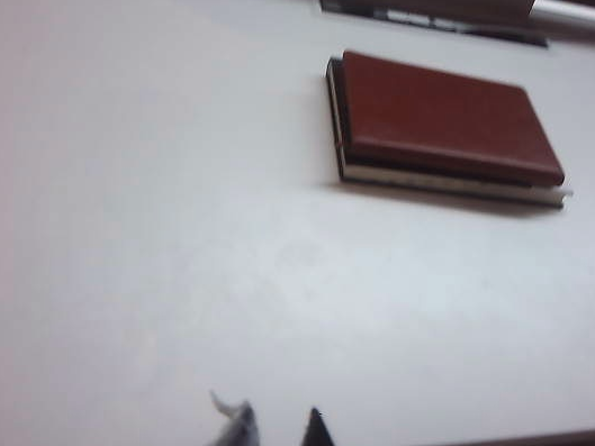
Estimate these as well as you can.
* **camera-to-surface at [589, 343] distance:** 16.3 inches
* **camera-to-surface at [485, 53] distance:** 28.2 inches
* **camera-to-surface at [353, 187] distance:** 18.8 inches
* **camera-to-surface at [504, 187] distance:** 19.5 inches
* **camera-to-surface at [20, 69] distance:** 19.1 inches
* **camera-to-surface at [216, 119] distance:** 19.6 inches
